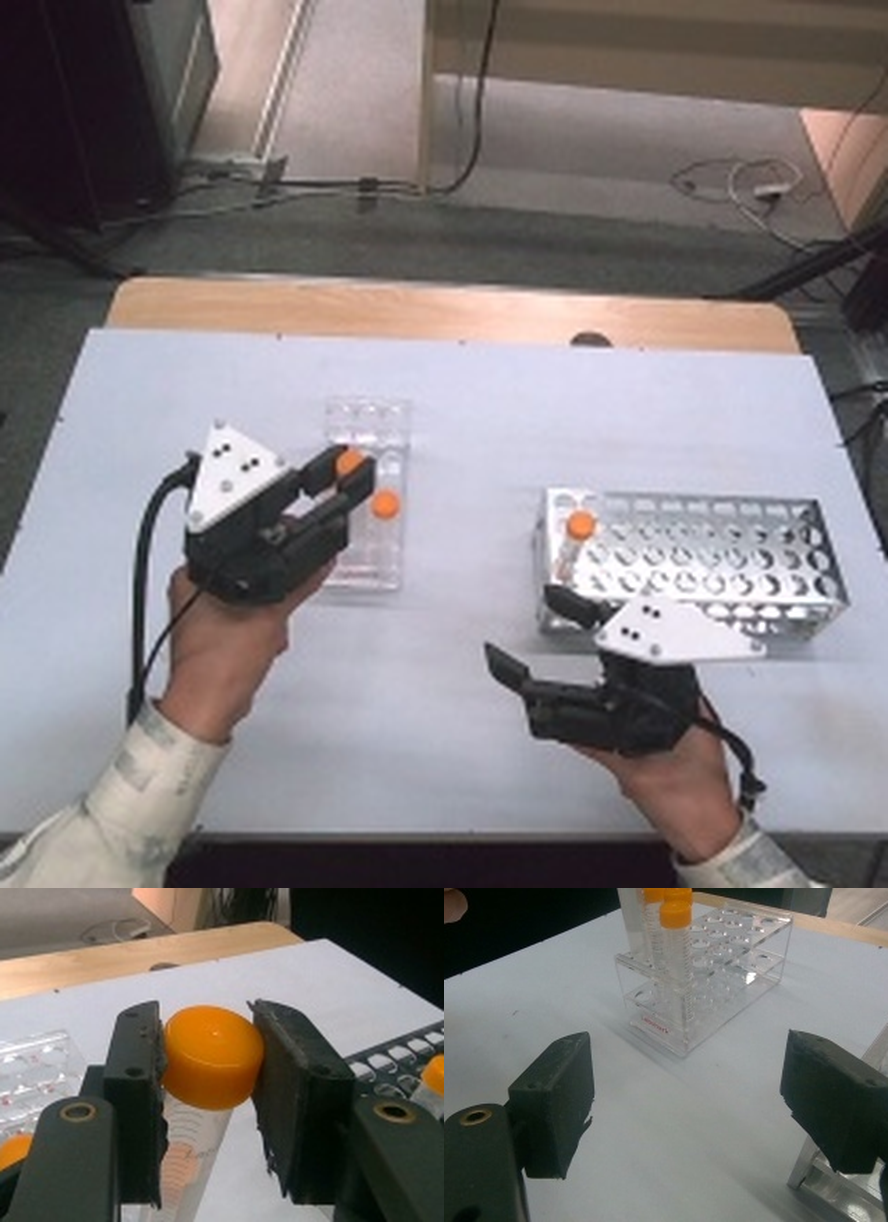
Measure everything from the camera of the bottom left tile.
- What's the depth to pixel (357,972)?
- 59.9cm
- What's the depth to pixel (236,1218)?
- 29.0cm
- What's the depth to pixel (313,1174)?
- 8.6cm
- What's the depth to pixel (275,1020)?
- 10.0cm
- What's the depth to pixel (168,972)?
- 49.5cm
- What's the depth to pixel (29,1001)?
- 39.8cm
